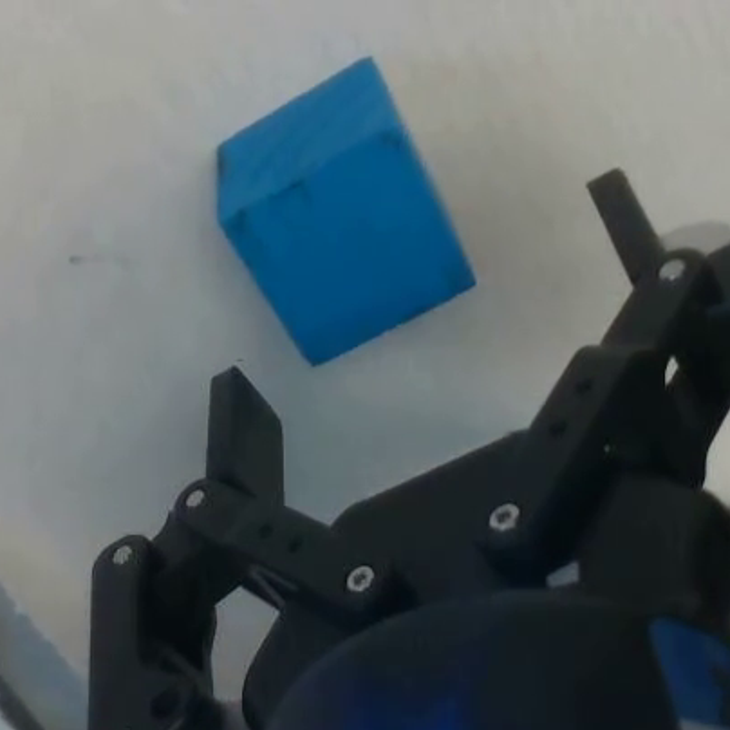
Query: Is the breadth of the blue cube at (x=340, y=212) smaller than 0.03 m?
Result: nope
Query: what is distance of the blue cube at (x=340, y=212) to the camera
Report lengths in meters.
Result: Maybe 0.265 m.
